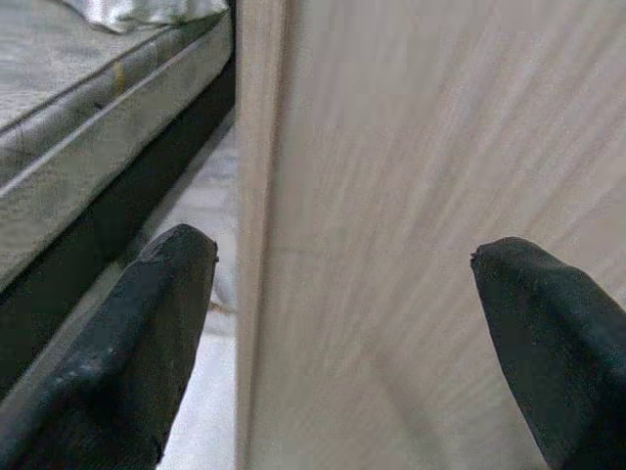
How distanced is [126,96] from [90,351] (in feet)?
3.08

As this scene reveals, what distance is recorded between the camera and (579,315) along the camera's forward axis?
65 mm

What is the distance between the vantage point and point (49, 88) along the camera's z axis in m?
0.74

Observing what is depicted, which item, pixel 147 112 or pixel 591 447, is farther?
pixel 147 112

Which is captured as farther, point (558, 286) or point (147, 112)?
point (147, 112)

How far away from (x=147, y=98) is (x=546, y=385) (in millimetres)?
1010

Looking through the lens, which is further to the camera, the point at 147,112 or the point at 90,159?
the point at 147,112

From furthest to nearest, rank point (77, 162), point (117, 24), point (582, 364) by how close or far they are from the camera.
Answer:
1. point (117, 24)
2. point (77, 162)
3. point (582, 364)

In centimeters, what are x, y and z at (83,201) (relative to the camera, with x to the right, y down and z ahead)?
(-46.3, -5.6, 80.3)

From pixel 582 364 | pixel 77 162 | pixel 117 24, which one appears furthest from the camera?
pixel 117 24

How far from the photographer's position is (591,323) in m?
0.06

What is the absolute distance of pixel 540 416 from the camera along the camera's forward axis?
7.4cm

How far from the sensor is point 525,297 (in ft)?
0.25

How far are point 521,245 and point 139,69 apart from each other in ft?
3.23

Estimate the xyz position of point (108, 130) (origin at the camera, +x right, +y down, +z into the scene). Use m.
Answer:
(-0.424, -0.203, 0.823)

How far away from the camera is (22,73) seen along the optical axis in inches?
29.81

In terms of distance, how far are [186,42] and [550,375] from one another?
116.1 centimetres

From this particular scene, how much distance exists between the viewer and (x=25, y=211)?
662mm

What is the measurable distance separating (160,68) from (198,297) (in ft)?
3.33

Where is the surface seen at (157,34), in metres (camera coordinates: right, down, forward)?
(-0.375, -0.468, 0.961)

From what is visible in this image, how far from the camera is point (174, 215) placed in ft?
3.51

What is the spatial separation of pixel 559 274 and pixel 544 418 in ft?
0.09

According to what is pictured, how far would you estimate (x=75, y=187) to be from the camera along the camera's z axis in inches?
30.35
